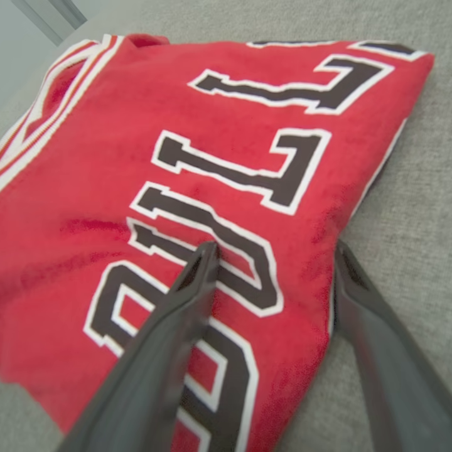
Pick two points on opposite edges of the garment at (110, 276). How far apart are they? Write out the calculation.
Physical size ≈ 15.1 cm
Endpoints: (56, 422), (197, 44)
Apparent size = √((197 − 56)² + (422 − 44)²) = 403 px
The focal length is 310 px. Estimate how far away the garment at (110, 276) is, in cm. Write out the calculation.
Distance from the camera = focal length × physical size / apparent size = 310 × 15.1 / 403 = 11.6 cm
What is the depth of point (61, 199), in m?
0.120
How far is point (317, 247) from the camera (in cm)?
8.5
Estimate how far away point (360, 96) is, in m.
0.094
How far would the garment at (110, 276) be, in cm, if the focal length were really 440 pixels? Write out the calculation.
Distance from the camera = focal length × physical size / apparent size = 440 × 15.1 / 403 = 16.5 cm
